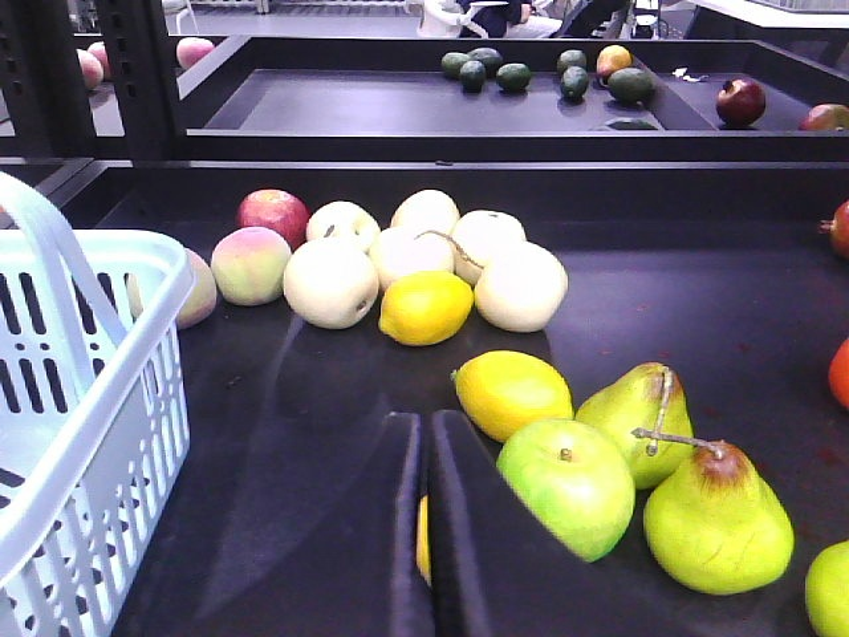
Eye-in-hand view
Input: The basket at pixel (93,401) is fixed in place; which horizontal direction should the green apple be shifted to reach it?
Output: Left.
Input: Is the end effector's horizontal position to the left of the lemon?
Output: Yes.
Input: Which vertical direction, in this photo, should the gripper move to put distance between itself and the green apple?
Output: Up.
